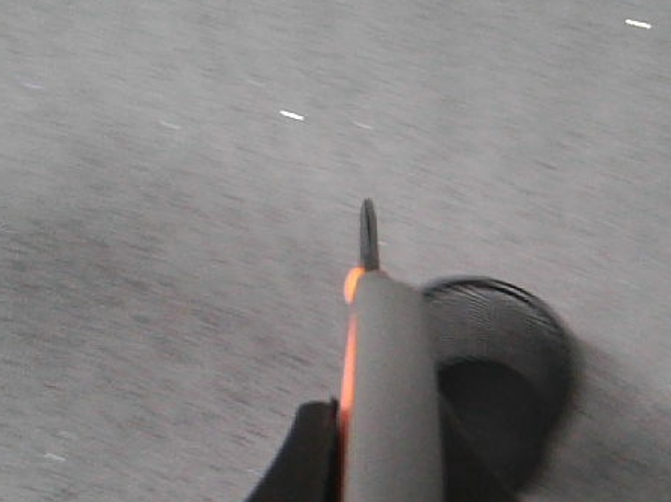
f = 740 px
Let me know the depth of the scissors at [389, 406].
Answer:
Roughly 8.6 cm.
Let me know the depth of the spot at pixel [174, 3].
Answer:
Roughly 60.2 cm.
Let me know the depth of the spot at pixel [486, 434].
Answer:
Roughly 37.9 cm.
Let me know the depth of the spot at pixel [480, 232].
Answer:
Roughly 44.5 cm.
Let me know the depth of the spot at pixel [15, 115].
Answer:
Roughly 57.1 cm.
